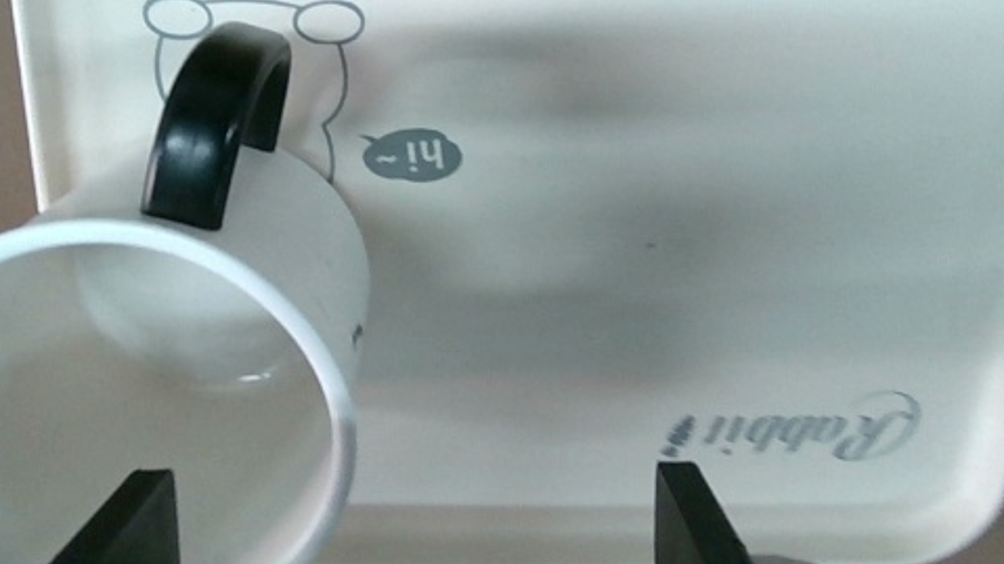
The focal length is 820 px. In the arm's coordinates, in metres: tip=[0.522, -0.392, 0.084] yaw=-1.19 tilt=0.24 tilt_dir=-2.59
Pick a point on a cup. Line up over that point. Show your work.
Cup: at (164, 323)
Where the gripper would land: (424, 289)
Offset right in the image ≈ -0.079 m
Offset up in the image ≈ -0.009 m
Image right, in the arm's axes = (cos(yaw), sin(yaw)) = (cos(-1.19), sin(-1.19)) = (0.372, -0.928)
Image up, in the arm's axes = (-sin(yaw), cos(yaw)) = (0.928, 0.372)
Move = offset right · image right + offset up · image up = -0.079 · (0.372, -0.928) + (-0.009) · (0.928, 0.372) = (-0.038, 0.070) m
New position = tip + move = (0.522, -0.392) + (-0.038, 0.070) = (0.484, -0.322) m
Length of the move = √((-0.038)² + 0.070²) = 0.080 m
Lined up to begin with (within 0.02 m)? 0.080 ≥ 0.02, so no
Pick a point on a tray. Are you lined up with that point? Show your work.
Tray: at (719, 172)
Where the gripper would land: (424, 289)
Offset right in the image ≈ 0.089 m
Offset up in the image ≈ 0.033 m
Image right, in the arm's axes = (cos(yaw), sin(yaw)) = (cos(-1.19), sin(-1.19)) = (0.372, -0.928)
Image up, in the arm's axes = (-sin(yaw), cos(yaw)) = (0.928, 0.372)
Move = offset right · image right + offset up · image up = 0.089 · (0.372, -0.928) + 0.033 · (0.928, 0.372) = (0.064, -0.070) m
New position = tip + move = (0.522, -0.392) + (0.064, -0.070) = (0.586, -0.462) m
Length of the move = √(0.064² + (-0.070)²) = 0.095 m
Lined up (within 0.02 m)? 0.095 ≥ 0.02, so no
